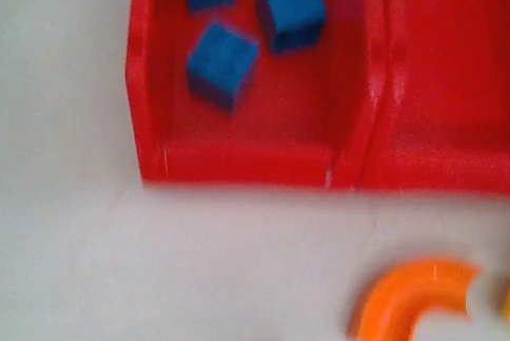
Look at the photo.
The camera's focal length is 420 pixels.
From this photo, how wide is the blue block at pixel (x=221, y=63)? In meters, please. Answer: I'd put it at 0.035 m.
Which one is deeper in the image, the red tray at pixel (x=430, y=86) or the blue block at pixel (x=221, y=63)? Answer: the red tray
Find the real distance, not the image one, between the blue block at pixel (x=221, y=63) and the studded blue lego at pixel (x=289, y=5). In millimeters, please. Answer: They're about 57 mm apart.
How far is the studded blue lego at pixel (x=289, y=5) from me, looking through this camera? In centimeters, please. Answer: It's 24.1 cm away.
